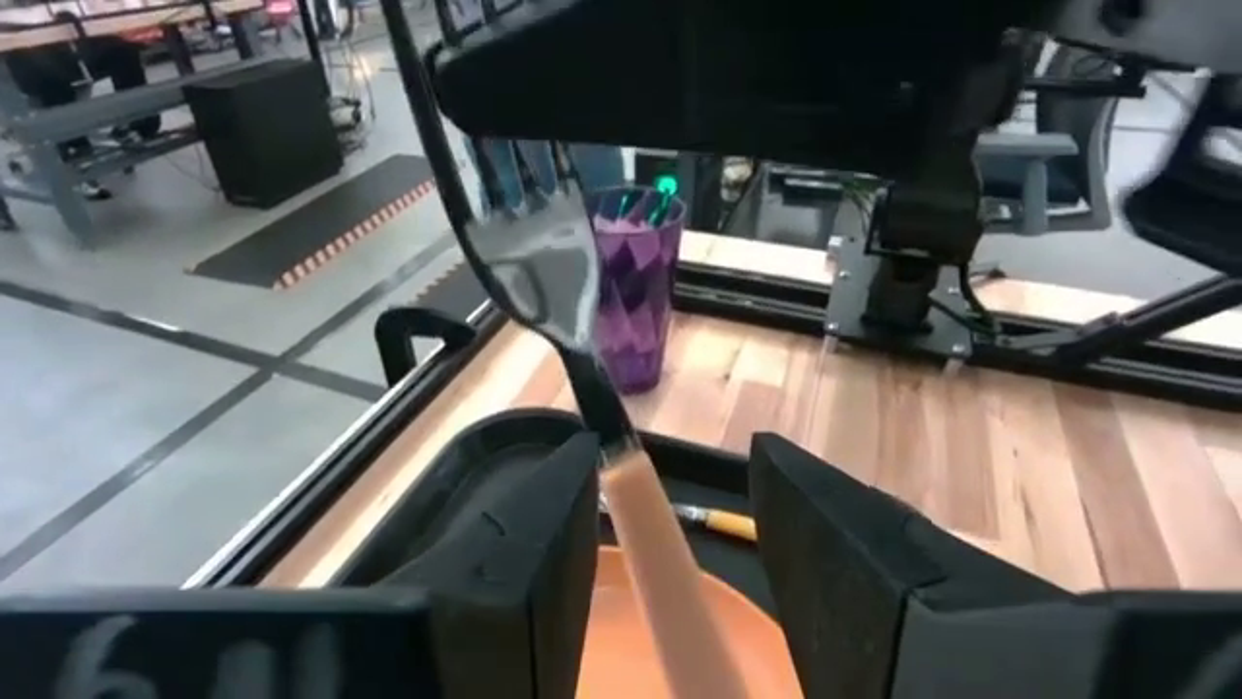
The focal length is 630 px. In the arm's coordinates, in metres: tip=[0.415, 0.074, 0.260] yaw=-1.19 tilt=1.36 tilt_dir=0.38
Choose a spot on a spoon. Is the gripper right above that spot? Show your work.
Spoon: pixel (532, 255)
Spot straight below the gripper: below the image
Error right in the image: about -0.025 m
Error up in the image: about 0.013 m
Image right, in the arm's axes = (cos(yaw), sin(yaw)) = (cos(-1.19), sin(-1.19)) = (0.372, -0.928)
Image up, in the arm's axes = (-sin(yaw), cos(yaw)) = (0.928, 0.372)
Move = error right * image right + error up * image up = -0.025 * (0.372, -0.928) + 0.013 * (0.928, 0.372) = (0.003, 0.028) m
Target = tip + move = (0.415, 0.074) + (0.003, 0.028) = (0.418, 0.102) m
Distance to move = sqrt(0.003^2 + 0.028^2) = 0.028 m
Lined up (within 0.02 m)? 0.028 >= 0.02, so no
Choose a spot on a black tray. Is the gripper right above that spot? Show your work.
Black tray: pixel (507, 443)
Spot straight below the gripper: below the image
Error right in the image: about -0.107 m
Error up in the image: about 0.295 m
Image right, in the arm's axes = (cos(yaw), sin(yaw)) = (cos(-1.19), sin(-1.19)) = (0.372, -0.928)
Image up, in the arm's axes = (-sin(yaw), cos(yaw)) = (0.928, 0.372)
Move = error right * image right + error up * image up = -0.107 * (0.372, -0.928) + 0.295 * (0.928, 0.372) = (0.234, 0.209) m
Target = tip + move = (0.415, 0.074) + (0.234, 0.209) = (0.649, 0.283) m
Distance to move = sqrt(0.234^2 + 0.209^2) = 0.314 m
Lined up (within 0.02 m)? 0.314 >= 0.02, so no
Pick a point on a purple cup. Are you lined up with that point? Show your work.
Purple cup: pixel (635, 212)
Spot straight below the gripper: below the image
Error right in the image: about -0.004 m
Error up in the image: about 0.402 m
Image right, in the arm's axes = (cos(yaw), sin(yaw)) = (cos(-1.19), sin(-1.19)) = (0.372, -0.928)
Image up, in the arm's axes = (-sin(yaw), cos(yaw)) = (0.928, 0.372)
Move = error right * image right + error up * image up = -0.004 * (0.372, -0.928) + 0.402 * (0.928, 0.372) = (0.372, 0.153) m
Target = tip + move = (0.415, 0.074) + (0.372, 0.153) = (0.787, 0.227) m
Distance to move = sqrt(0.372^2 + 0.153^2) = 0.402 m
Lined up (within 0.02 m)? 0.402 >= 0.02, so no
